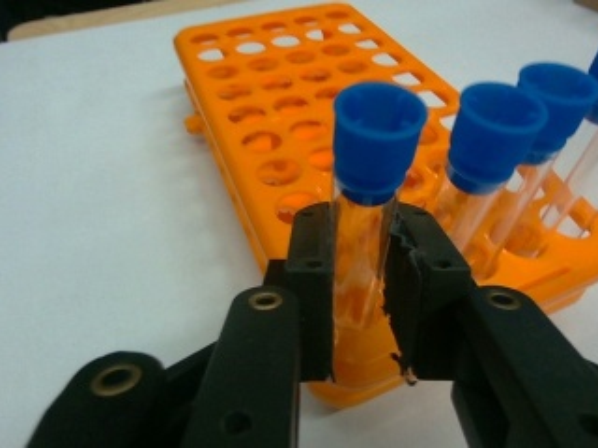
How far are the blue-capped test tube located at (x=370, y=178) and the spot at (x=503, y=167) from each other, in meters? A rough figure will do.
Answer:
roughly 0.03m
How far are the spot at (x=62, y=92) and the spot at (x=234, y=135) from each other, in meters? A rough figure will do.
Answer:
roughly 0.20m
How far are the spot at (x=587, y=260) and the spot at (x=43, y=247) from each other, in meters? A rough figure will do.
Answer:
roughly 0.24m
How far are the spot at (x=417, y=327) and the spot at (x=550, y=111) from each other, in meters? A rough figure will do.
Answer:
roughly 0.05m
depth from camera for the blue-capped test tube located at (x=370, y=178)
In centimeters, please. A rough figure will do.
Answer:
It's about 6cm away.
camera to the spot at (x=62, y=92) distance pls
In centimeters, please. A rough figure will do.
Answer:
It's about 31cm away.
